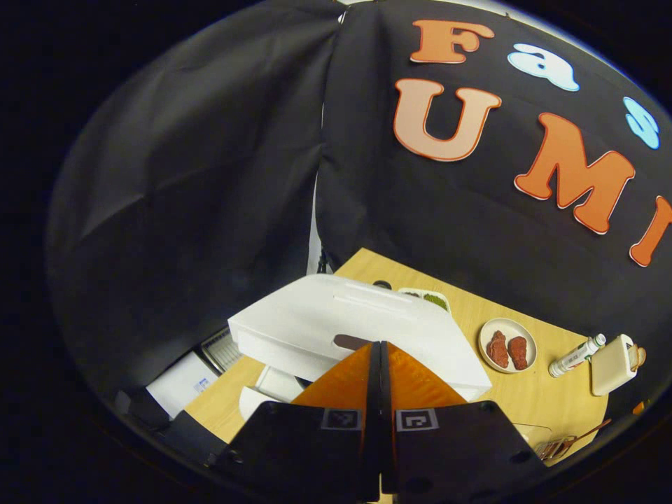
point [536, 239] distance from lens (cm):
44.3
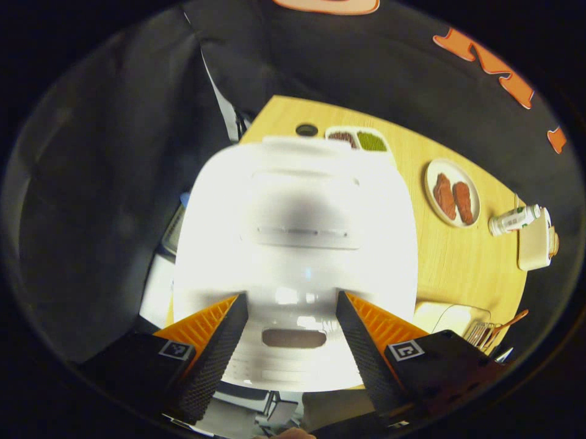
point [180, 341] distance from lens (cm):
7.0
